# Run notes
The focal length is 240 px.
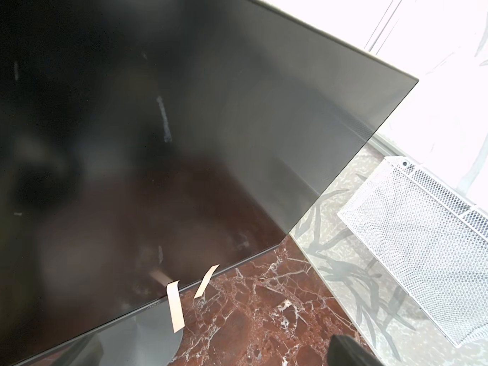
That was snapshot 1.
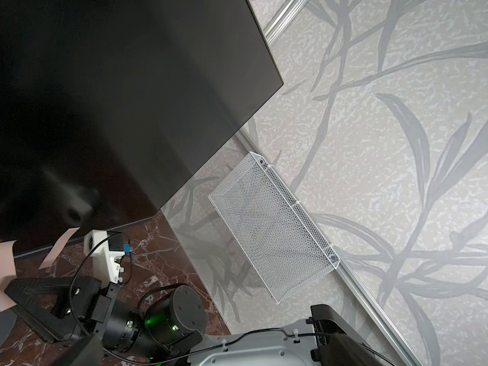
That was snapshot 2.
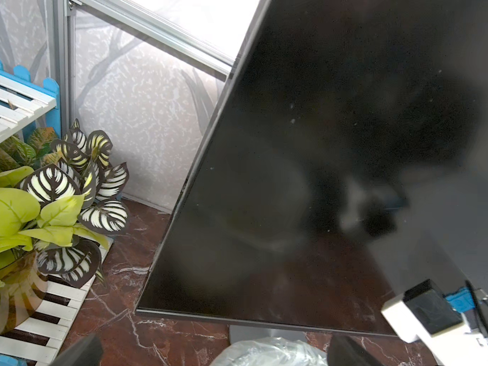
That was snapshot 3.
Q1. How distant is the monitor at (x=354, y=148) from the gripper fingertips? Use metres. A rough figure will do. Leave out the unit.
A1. 0.13

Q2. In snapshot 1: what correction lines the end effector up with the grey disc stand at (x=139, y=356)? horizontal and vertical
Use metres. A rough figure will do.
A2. left by 0.14, down by 0.35

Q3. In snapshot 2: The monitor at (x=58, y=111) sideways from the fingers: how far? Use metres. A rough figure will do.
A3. left by 0.11

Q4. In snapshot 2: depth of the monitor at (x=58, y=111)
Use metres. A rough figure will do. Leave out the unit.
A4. 0.17

